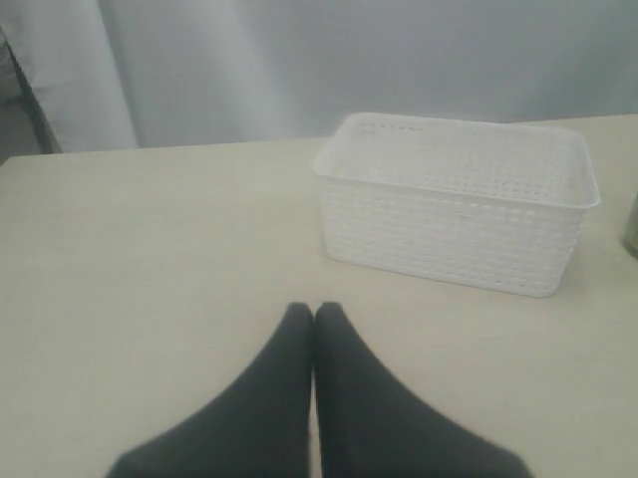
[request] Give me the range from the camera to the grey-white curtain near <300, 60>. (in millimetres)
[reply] 680 millimetres
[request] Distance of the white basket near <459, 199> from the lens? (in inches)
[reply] 13.9 inches
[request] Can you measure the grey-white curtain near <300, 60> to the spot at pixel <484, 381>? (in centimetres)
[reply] 49.9 centimetres
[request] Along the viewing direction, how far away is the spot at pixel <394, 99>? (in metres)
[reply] 0.729 metres
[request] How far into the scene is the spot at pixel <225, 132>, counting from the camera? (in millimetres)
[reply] 718 millimetres
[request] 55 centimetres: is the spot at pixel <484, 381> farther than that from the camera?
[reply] No
